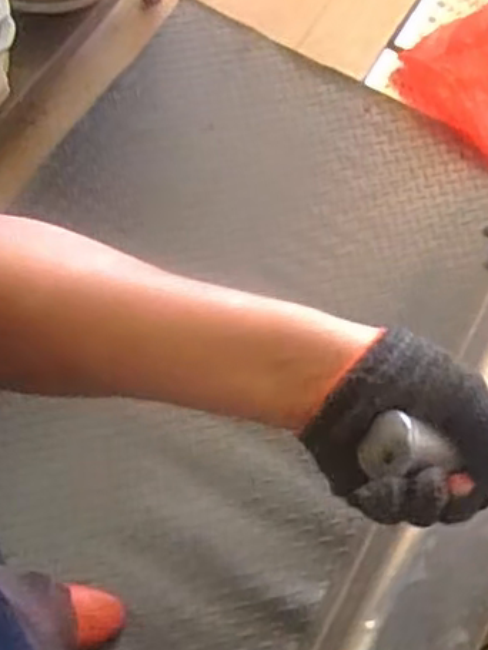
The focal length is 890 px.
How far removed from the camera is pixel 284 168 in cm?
167.1

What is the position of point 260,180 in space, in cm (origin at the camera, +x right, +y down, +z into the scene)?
(3.1, -27.4, 166.5)

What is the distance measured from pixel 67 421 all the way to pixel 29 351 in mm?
1041

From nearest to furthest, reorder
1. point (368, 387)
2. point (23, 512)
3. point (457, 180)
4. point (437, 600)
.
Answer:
point (368, 387)
point (437, 600)
point (23, 512)
point (457, 180)

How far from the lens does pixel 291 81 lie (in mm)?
1716

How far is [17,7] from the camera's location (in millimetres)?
1419

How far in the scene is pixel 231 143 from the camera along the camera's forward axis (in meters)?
1.694

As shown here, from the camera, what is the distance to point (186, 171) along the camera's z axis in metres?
1.693

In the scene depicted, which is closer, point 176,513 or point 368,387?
point 368,387

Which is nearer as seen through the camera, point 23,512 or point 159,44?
point 23,512

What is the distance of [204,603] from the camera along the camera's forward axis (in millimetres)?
1350

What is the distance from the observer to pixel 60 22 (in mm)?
1442

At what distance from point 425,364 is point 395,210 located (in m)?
1.252

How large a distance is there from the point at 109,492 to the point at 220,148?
68.5cm

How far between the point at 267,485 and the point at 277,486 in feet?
0.053

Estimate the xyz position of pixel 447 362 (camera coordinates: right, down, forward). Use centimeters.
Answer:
(9.9, 1.8, 43.8)

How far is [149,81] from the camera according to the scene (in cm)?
172.8

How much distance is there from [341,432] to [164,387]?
0.092m

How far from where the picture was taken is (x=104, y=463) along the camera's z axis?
143.5cm

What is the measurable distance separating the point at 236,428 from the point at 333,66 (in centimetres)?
75.9

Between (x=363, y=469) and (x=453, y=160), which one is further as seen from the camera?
(x=453, y=160)

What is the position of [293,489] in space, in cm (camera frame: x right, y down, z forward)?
(7.8, 26.1, 143.7)

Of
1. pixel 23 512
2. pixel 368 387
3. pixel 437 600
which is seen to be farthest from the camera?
pixel 23 512
